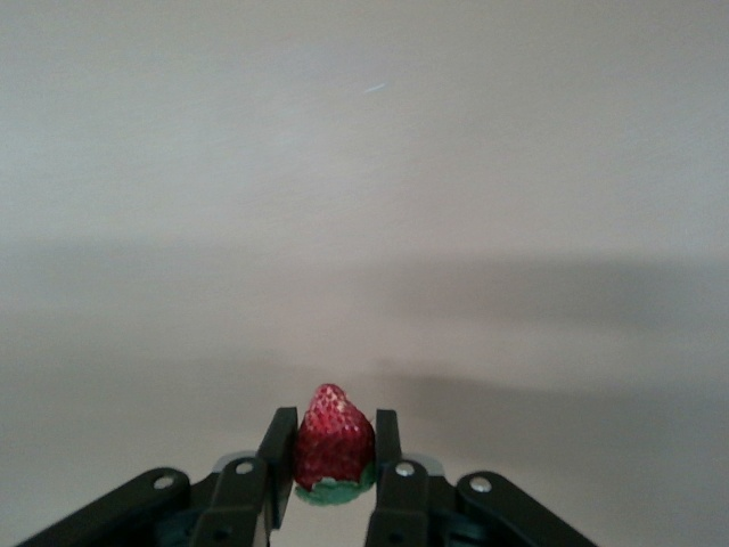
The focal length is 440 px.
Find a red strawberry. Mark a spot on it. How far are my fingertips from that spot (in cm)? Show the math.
Where the fingertips would meet: pixel (338, 435), depth ≈ 16.4 cm
Red strawberry: pixel (335, 441), depth ≈ 13.4 cm
Forward = object depth − fingertip depth = 13.4 − 16.4 = -3.0 cm
Right of the fingertips ≈ 0.1 cm
Down from the fingertips ≈ -0.9 cm
Total distance = √(forward² + right² + down²) = √((-3.0)² + 0.1² + (-0.9)²) = 3.1 cm
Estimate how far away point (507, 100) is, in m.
0.199
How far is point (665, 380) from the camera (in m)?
0.207
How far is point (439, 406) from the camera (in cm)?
22.6
